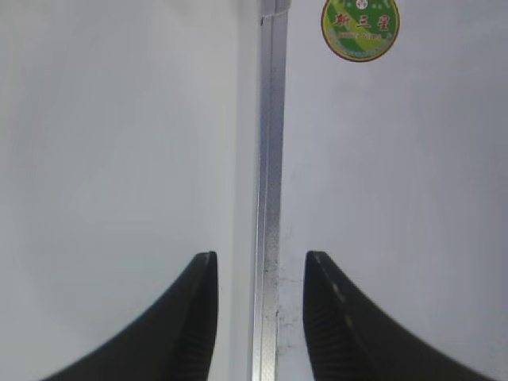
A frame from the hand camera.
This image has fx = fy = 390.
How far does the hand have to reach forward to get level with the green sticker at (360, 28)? Approx. 19.5 cm.
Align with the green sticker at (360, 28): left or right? Right for the green sticker at (360, 28).
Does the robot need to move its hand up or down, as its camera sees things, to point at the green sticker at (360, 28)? Up from the camera's view.
